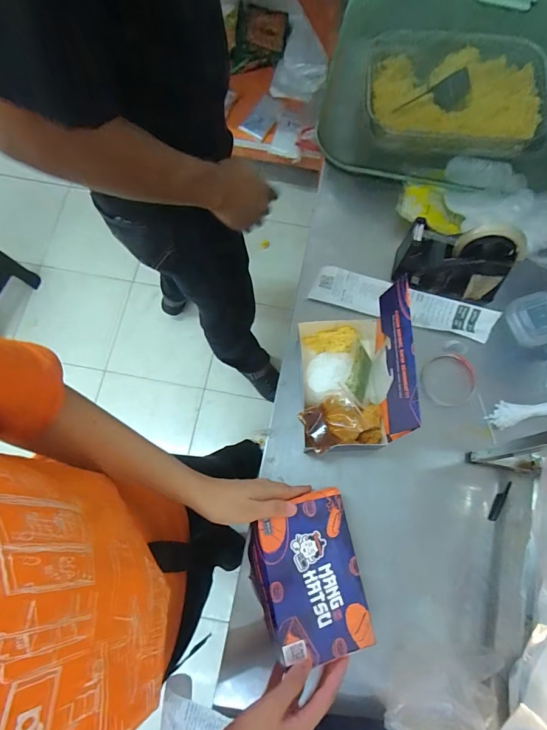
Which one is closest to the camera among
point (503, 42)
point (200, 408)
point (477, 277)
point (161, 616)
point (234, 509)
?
point (161, 616)

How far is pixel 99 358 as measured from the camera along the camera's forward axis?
1562mm

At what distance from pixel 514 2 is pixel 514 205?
0.787 ft

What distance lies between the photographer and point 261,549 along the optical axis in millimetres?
381

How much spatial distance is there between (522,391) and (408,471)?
268mm

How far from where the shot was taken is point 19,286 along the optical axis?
1582 mm

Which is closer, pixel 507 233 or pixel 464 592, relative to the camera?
pixel 464 592

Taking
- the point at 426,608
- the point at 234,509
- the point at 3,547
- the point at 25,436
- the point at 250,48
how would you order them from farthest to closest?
the point at 250,48 → the point at 426,608 → the point at 234,509 → the point at 25,436 → the point at 3,547

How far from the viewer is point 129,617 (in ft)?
0.798

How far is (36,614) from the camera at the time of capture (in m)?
0.178

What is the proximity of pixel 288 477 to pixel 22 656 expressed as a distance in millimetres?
354

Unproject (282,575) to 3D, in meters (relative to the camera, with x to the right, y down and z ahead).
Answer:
(0.012, 0.243, 0.373)

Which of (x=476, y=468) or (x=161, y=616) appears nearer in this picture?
(x=161, y=616)

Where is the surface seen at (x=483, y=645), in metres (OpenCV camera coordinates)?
(0.279, 0.373, 0.399)

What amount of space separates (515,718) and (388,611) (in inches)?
6.47

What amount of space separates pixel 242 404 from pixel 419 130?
971mm

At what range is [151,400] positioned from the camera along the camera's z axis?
4.627ft

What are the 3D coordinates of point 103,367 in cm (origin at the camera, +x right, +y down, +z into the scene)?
(-66.0, 4.3, 150.5)

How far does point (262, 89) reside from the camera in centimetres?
161.0

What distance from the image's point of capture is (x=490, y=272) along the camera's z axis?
1.725 feet

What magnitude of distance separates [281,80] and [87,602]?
5.941ft

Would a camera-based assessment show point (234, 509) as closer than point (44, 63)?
Yes

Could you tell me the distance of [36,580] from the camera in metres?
0.182
